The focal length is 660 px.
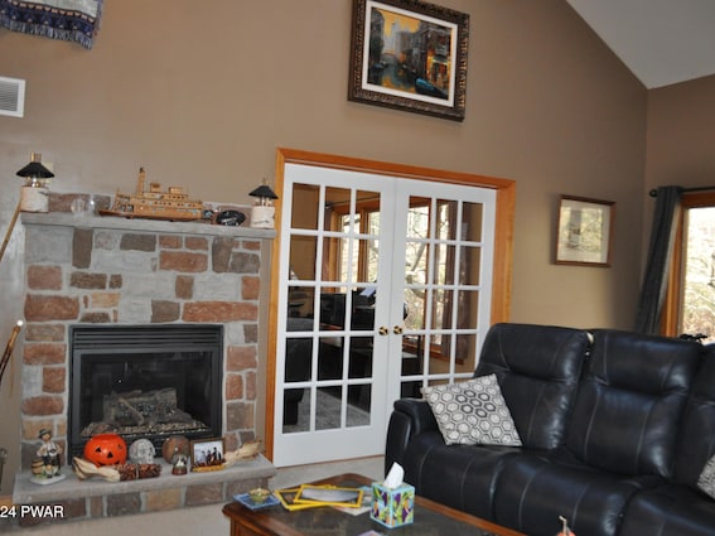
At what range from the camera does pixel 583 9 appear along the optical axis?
210 inches

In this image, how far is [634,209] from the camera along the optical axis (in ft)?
19.1

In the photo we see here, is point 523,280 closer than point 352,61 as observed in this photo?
No

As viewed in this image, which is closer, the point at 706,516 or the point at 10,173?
the point at 706,516

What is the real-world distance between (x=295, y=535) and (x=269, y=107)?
8.95ft

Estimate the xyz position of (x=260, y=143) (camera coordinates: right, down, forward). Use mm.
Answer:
(-599, -772, 4103)

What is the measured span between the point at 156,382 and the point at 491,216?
276cm

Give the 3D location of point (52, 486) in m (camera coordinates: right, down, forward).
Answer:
(-1.46, 1.04, 3.20)

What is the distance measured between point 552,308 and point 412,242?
4.62ft

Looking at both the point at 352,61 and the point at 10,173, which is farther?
the point at 352,61

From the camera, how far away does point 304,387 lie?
4.35 m

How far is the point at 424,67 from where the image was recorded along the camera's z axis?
15.3 ft

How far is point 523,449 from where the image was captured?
10.6 ft

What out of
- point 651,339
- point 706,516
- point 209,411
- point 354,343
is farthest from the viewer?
point 354,343

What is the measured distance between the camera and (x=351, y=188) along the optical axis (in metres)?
4.52

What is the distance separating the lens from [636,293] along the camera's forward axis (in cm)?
584

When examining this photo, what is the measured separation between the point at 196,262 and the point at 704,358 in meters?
2.65

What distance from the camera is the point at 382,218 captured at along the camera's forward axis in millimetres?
4653

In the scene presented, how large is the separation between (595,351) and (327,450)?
1985 millimetres

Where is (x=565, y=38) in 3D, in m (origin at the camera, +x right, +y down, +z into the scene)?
(1.70, -1.87, 5.35)

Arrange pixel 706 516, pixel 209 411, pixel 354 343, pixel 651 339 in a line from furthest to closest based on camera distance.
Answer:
pixel 354 343 > pixel 209 411 > pixel 651 339 > pixel 706 516

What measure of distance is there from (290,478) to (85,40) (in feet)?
9.02

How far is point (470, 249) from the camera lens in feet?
16.6
